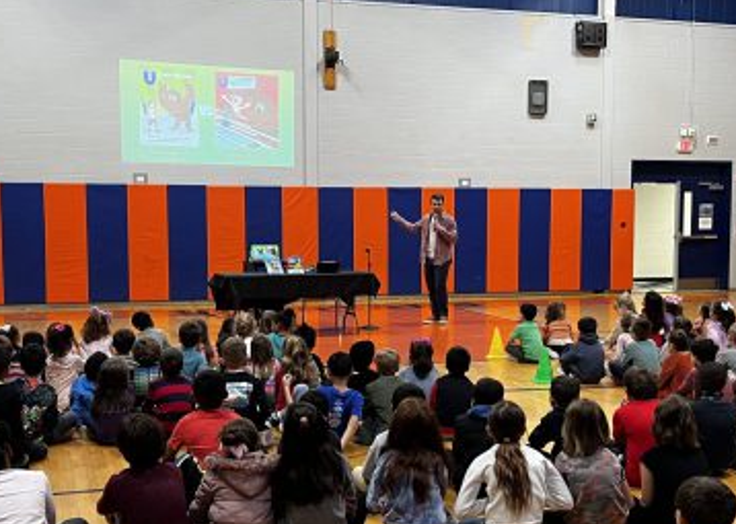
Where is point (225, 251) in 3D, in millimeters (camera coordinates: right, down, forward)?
(-2407, -166, 17361)

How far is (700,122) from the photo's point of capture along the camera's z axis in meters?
20.2

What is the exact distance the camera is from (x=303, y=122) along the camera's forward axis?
17741 mm

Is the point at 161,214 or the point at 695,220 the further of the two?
the point at 695,220

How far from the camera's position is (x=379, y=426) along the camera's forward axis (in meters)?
6.89

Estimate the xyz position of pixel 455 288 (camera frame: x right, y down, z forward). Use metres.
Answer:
(1.61, 0.50, 18.77)

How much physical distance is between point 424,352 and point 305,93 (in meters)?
11.4

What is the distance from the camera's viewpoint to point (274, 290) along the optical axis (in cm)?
1258

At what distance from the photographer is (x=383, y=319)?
15.0 m

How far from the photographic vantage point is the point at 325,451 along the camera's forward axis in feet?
16.1

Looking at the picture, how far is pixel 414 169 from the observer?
18.4 meters

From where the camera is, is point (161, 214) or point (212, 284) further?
point (161, 214)

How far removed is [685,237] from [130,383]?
15472 mm

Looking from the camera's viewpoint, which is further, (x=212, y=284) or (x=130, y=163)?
(x=130, y=163)

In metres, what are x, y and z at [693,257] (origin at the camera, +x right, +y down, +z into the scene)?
(6.63, -0.08, 20.65)

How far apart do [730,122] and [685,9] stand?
95.3 inches

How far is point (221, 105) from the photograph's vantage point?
1725cm

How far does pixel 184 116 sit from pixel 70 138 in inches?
72.5

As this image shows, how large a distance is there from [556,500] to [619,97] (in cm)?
1583

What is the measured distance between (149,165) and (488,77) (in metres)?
6.30

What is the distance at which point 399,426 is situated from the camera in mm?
4966

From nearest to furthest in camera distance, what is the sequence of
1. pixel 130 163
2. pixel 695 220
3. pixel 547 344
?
pixel 547 344 → pixel 130 163 → pixel 695 220

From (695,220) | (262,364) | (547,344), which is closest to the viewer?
(262,364)
